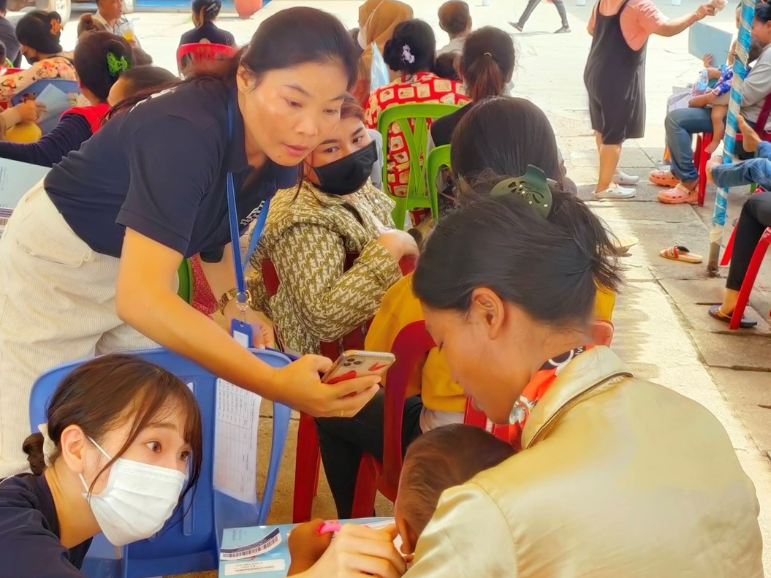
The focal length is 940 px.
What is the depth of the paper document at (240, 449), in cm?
182.0
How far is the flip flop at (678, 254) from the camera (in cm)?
502.3
